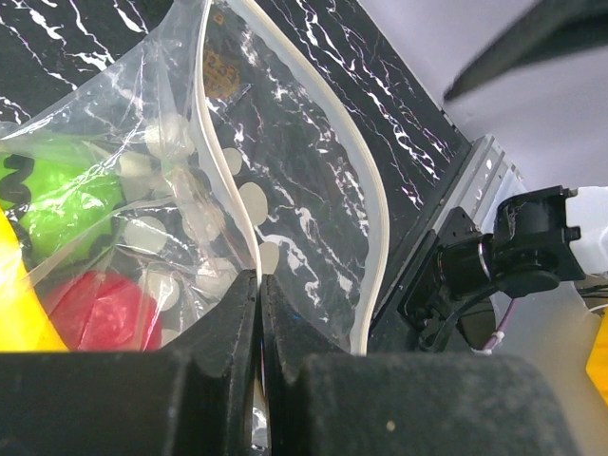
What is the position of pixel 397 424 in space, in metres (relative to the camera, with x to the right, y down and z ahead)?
(0.007, 0.014, 0.031)

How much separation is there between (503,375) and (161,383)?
0.089ft

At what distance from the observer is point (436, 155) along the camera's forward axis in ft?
1.911

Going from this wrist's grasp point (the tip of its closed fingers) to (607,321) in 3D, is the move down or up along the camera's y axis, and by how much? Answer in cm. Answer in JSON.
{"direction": "down", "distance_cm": 12.9}

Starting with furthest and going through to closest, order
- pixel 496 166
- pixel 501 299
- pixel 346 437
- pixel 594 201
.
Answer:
pixel 496 166 > pixel 501 299 > pixel 594 201 > pixel 346 437

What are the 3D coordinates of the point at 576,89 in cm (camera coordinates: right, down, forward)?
(36.8, -18.8, 59.1)

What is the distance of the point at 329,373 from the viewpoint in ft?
0.107

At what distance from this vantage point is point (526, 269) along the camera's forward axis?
39.8cm

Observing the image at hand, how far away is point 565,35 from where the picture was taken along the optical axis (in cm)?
14.5

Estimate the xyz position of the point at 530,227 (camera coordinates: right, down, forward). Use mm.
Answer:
(207, 0, 396)

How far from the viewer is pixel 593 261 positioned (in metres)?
0.368

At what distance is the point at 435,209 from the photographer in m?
0.540

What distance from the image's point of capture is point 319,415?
3.1 centimetres

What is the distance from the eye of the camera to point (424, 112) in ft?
1.966

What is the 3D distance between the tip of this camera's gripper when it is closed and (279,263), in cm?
22.0

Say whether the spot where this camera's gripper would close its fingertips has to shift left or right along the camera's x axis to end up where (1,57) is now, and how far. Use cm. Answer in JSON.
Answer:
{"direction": "left", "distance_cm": 20.4}

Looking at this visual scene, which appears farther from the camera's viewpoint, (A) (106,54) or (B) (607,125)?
(B) (607,125)

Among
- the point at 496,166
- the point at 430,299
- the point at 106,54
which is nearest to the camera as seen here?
the point at 106,54

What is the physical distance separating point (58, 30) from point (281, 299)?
0.328m

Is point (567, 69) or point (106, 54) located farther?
point (567, 69)

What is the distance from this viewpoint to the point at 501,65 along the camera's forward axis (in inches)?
4.96

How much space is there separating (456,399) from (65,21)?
39.6 centimetres

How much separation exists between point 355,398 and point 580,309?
2.587 ft

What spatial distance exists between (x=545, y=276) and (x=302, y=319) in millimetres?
366

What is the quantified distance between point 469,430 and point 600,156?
2.419 ft

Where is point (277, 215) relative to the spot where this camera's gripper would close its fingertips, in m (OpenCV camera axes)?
(-0.008, -0.031, 0.229)

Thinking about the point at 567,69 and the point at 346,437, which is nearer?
the point at 346,437
